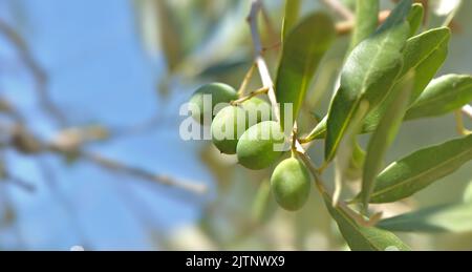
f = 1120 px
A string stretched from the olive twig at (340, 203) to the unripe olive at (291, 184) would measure 2.3 cm.
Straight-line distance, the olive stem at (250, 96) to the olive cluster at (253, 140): 3.5 cm.
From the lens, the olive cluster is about 43.3 cm away.
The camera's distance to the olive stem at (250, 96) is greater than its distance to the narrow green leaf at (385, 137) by 6.8 cm.
